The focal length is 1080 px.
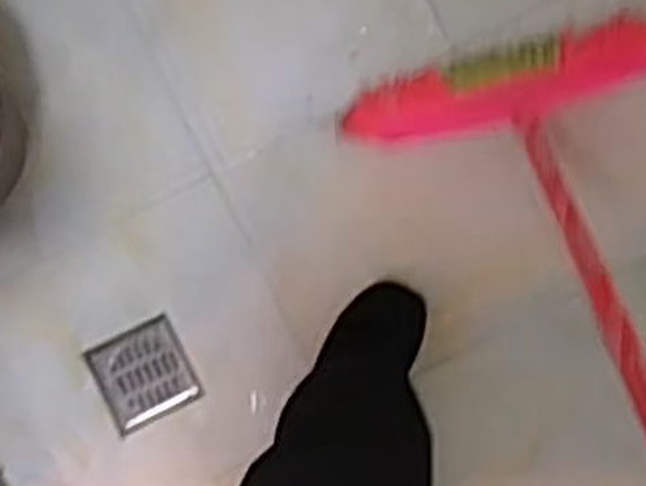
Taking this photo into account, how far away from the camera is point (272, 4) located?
1.22 metres

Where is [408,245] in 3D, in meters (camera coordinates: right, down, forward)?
(0.092, 0.002, 1.162)

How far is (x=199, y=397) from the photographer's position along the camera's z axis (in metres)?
1.22

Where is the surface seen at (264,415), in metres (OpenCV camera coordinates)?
(-0.064, 0.190, 1.200)

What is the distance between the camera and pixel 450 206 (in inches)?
45.46

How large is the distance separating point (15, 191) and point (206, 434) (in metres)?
0.34

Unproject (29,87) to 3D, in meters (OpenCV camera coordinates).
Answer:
(-0.325, -0.173, 1.255)

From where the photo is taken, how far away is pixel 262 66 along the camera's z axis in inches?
47.82

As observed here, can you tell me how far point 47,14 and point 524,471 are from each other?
2.413 ft

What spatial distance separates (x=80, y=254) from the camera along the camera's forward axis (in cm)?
124.2

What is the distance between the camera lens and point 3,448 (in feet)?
4.05

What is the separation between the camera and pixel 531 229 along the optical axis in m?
1.16

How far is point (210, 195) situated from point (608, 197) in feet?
1.45

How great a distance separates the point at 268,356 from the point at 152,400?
0.463ft

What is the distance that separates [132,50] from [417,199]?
1.195 feet

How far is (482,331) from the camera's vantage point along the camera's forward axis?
3.875ft

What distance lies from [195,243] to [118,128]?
0.15 metres

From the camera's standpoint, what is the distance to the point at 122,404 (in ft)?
4.04
